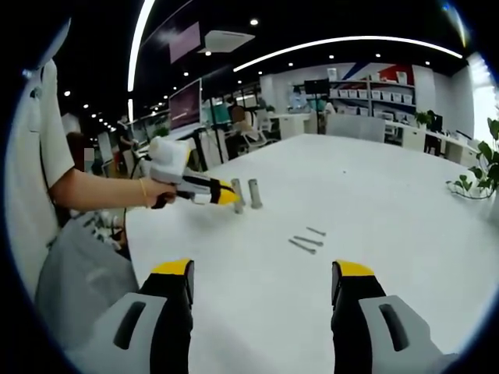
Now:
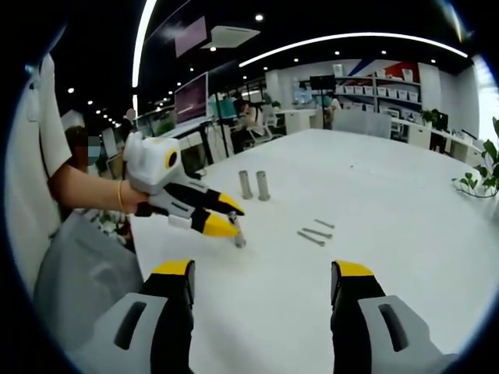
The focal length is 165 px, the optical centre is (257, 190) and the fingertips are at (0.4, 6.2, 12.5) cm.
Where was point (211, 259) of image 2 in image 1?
[206, 265]
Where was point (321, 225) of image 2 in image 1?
[312, 233]
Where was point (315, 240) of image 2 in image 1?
[306, 248]
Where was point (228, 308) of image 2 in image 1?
[223, 314]
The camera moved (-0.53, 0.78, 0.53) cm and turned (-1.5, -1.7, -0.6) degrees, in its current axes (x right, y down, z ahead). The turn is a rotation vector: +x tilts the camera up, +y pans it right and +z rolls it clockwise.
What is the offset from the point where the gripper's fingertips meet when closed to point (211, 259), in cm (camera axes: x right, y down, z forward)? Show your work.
In image 1: (206, 265)
Lens distortion: too large to triangulate
Depth: about 23.8 cm
Right of the camera: about -7.3 cm
Down from the camera: about 10.9 cm
From the fingertips = (right, down, depth) - fingertips = (-7.3, 10.9, 23.8) - (0.4, 6.2, 12.5) = (-7.7, 4.7, 11.3) cm
If I closed now, would that point be between the fingertips? no
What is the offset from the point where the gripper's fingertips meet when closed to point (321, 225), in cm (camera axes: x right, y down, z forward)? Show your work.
In image 1: (312, 233)
Lens distortion: small
With the camera's turn undone = (312, 233) rotated by (1.5, 1.7, 0.6) degrees = (317, 229)
Shift in x = 317 - 321 = -4 px, too small to triangulate
Depth: about 26.9 cm
Right of the camera: about 11.1 cm
Down from the camera: about 6.2 cm
From the fingertips = (right, down, depth) - fingertips = (11.1, 6.2, 26.9) - (0.4, 6.2, 12.5) = (10.7, 0.0, 14.4) cm
If I closed now, would that point be between the fingertips? no
